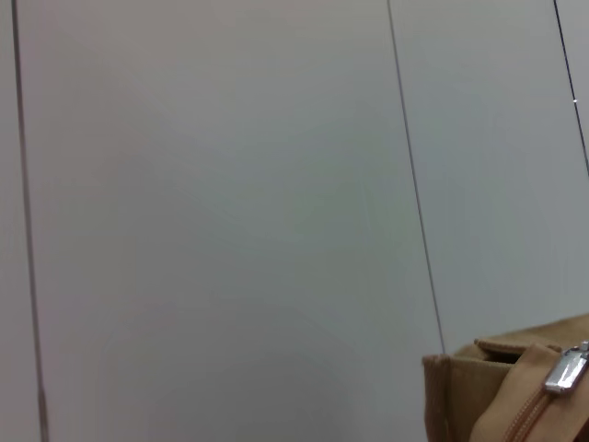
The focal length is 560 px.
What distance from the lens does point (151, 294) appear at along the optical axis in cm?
40.5

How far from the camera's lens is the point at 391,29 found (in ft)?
1.953

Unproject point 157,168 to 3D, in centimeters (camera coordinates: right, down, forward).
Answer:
(-9.9, -4.1, 42.4)

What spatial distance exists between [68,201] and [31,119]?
2.38 inches

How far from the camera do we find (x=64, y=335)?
37.0 centimetres

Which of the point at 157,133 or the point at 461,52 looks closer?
the point at 157,133

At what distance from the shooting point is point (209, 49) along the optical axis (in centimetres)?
46.6

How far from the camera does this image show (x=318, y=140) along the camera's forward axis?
20.19 inches

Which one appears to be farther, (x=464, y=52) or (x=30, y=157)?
(x=464, y=52)

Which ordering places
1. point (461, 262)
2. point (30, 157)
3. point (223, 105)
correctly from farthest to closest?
point (461, 262)
point (223, 105)
point (30, 157)

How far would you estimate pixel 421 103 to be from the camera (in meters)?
0.600

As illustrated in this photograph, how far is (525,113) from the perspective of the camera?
27.57 inches

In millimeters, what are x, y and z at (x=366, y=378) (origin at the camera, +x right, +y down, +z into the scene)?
(69, 136, 494)

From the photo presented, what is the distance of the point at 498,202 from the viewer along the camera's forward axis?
64.2 cm

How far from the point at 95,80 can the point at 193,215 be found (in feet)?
0.397

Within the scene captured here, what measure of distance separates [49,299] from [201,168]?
0.147 m

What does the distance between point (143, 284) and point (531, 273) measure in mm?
459

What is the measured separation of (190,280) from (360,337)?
6.61 inches

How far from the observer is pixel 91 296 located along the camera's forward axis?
1.257ft

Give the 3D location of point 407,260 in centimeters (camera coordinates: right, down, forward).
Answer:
(11.6, 3.6, 54.7)

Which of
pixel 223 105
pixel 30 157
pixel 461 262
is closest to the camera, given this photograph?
pixel 30 157

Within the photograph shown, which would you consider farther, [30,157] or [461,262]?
[461,262]

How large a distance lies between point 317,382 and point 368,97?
279 mm
